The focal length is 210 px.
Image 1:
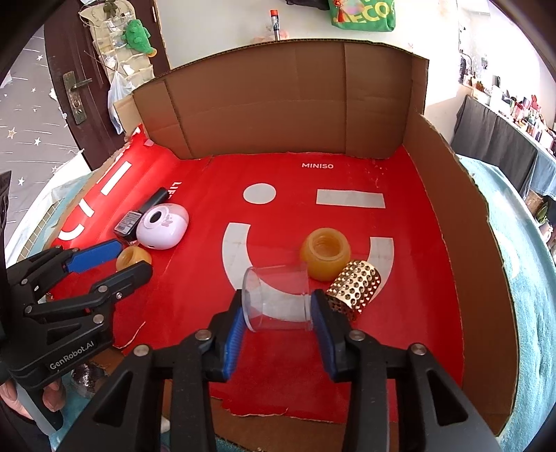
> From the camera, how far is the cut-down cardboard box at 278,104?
0.197 m.
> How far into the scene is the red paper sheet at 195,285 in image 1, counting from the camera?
0.149 m.
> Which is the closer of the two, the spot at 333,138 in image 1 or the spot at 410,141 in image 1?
The spot at 410,141 in image 1.
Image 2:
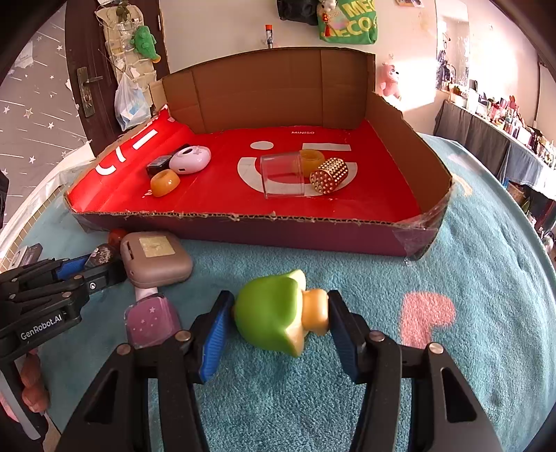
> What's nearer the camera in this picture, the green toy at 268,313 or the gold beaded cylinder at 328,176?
The green toy.
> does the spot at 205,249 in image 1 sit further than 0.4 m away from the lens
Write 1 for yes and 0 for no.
0
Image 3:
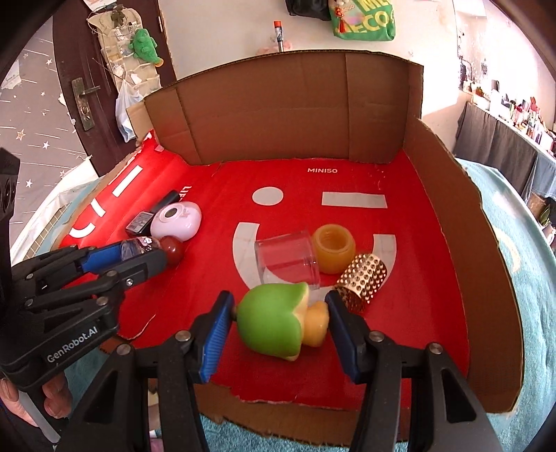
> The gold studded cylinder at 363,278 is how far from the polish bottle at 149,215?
0.209 m.
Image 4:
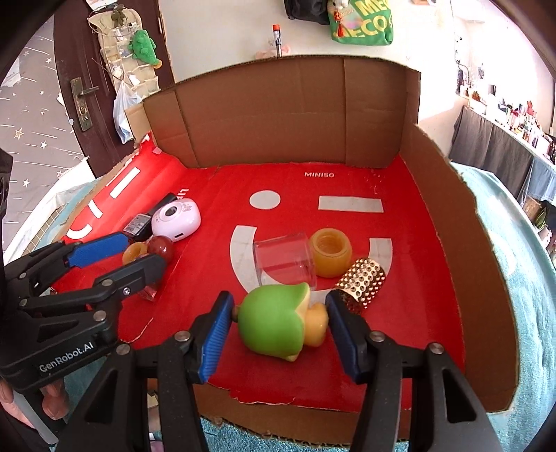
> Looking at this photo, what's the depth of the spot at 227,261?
0.169 m.
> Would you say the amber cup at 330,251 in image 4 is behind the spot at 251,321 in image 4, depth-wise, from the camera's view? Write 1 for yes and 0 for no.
1
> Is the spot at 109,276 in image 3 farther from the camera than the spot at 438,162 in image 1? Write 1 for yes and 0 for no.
0
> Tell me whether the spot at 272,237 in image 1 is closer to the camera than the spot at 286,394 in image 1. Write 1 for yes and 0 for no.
0
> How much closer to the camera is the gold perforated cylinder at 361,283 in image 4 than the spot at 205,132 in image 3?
0.135 m.
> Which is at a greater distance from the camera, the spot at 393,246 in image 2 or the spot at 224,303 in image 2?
The spot at 393,246 in image 2.
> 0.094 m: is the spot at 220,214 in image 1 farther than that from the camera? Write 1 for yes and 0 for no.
1
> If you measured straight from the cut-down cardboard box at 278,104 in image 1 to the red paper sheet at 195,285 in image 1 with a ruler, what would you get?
0.198 m.
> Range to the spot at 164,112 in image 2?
0.296 m.
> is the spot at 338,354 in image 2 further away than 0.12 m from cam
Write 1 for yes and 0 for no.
0
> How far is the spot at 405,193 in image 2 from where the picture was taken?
0.147 m.
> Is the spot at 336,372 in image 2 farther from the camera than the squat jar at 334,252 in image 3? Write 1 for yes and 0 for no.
0
